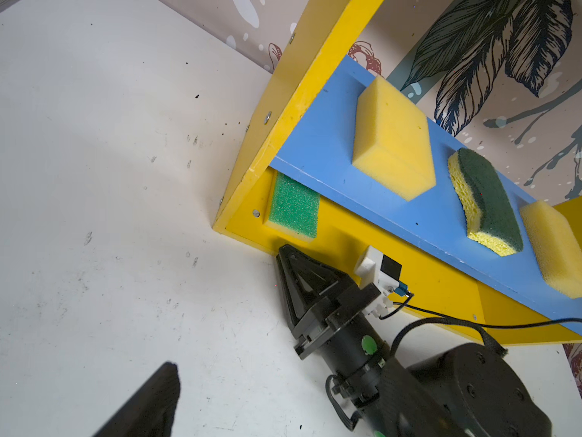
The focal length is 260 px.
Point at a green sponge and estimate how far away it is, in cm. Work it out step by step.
Location: (492, 229)
Edges: (465, 148), (501, 255)
Size in the image = √((501 - 465)² + (255 - 148)²) = 113 px
True size ≈ 12.3 cm
Distance = focal length × true size / size in the image = 260 × 12.3 / 113 = 28.3 cm
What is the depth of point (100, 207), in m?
0.256
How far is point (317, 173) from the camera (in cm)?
20.7
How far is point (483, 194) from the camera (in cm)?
28.2
